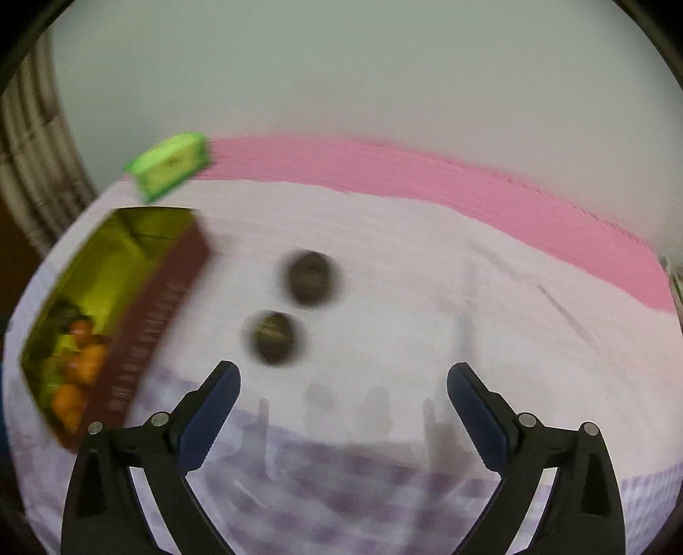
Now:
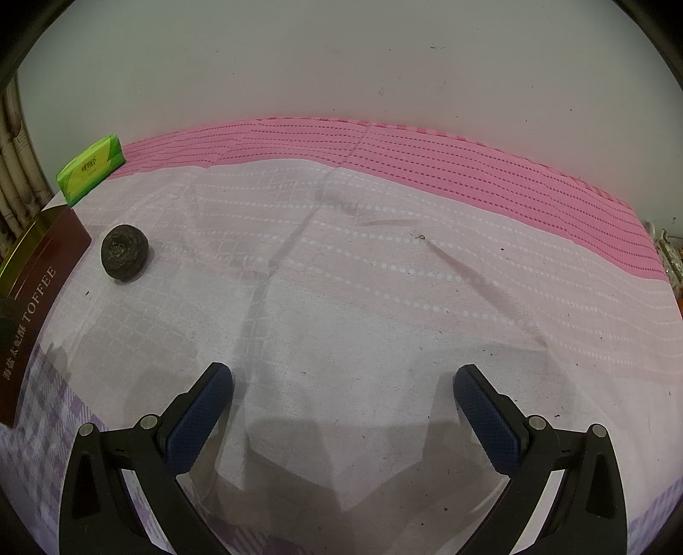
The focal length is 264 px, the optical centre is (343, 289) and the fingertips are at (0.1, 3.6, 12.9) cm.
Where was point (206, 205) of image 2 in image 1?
[374, 236]
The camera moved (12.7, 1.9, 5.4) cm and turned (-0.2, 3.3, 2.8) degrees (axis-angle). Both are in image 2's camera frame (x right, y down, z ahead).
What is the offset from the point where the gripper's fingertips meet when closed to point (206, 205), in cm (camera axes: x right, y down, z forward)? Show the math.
Same point in image 1: (374, 236)
Lens distortion: too large to triangulate
Estimated depth ≈ 19.2 cm
Right of the camera ≈ -11.5 cm
Down from the camera ≈ -7.1 cm
From the fingertips = (right, down, depth) - fingertips = (-11.5, -7.1, 19.2) - (0.1, 3.6, 12.9) = (-11.6, -10.7, 6.3) cm
Between the fingers? no
